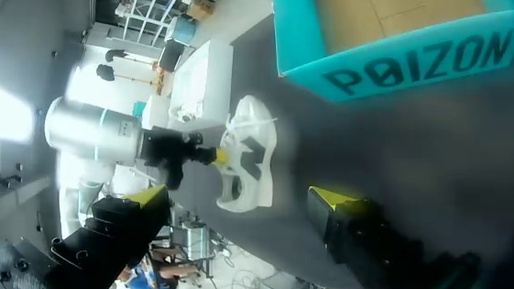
For this image, determine the depth of the white shoe.
Options: 44.1 cm | 63.3 cm
44.1 cm

Whats the length of the white shoe
Options: 27.5 cm | 52.3 cm
27.5 cm

